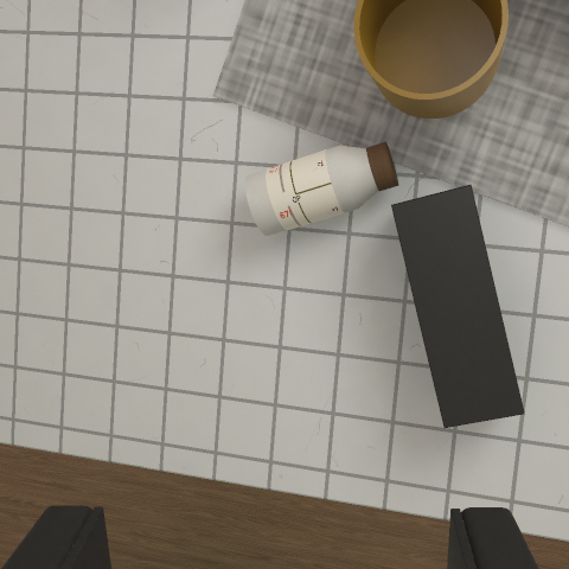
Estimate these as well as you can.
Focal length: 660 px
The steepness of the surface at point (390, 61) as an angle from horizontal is 0°.
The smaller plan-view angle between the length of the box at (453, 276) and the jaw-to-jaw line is 76°.
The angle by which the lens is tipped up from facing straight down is 16°.
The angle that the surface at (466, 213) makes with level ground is 0°.
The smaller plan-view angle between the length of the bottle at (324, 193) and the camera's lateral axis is 17°.
